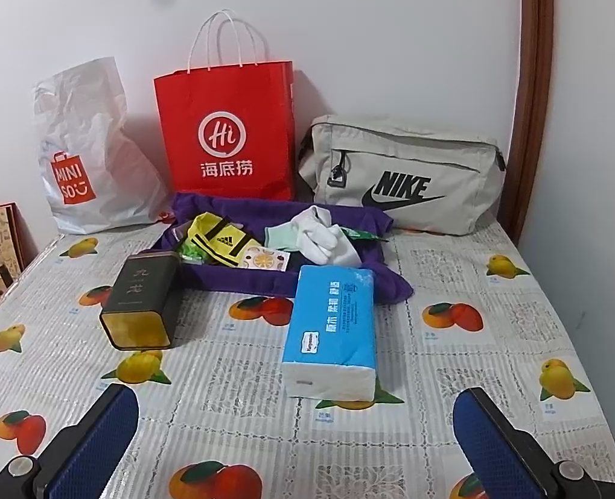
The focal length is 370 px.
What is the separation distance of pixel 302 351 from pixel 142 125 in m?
0.631

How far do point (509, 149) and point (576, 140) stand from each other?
197 mm

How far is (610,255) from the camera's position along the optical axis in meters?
0.465

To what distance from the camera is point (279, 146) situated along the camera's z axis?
2.062 ft

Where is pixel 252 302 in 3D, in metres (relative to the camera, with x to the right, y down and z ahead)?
(-0.072, 0.069, 0.478)

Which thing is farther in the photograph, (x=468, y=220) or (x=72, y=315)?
(x=468, y=220)

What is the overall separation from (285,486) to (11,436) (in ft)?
1.033

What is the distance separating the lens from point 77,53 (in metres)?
0.616

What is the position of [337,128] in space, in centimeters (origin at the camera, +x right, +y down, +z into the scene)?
(5.1, -20.9, 61.7)

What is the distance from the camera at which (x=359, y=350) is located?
1.098 feet

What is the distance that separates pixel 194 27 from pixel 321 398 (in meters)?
0.686

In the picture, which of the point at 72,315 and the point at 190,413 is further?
the point at 72,315

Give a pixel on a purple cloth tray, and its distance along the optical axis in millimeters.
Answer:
(223, 279), 488 millimeters

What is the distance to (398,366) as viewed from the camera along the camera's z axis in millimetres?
385

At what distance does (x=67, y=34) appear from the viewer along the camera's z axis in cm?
58.9

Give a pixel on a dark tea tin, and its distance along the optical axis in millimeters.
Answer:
(141, 303), 384 millimeters

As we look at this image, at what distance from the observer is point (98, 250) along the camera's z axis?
1.955 ft

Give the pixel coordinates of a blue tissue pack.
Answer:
[331, 330]

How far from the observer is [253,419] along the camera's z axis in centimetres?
32.8

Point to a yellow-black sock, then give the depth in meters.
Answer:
[219,237], 0.547 meters

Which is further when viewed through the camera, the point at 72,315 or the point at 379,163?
the point at 379,163
